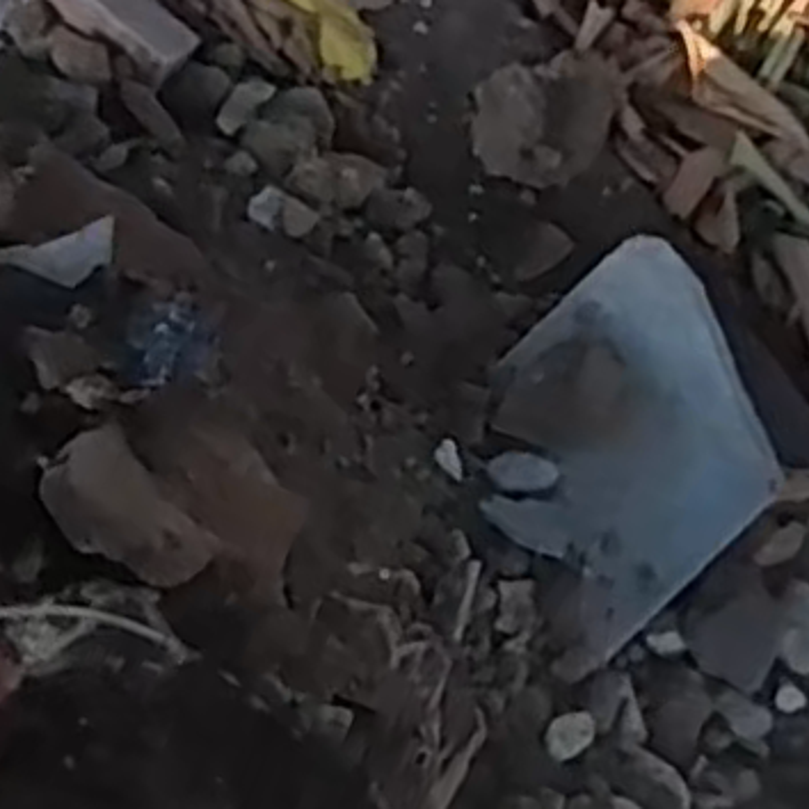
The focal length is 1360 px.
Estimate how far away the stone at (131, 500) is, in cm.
74.0
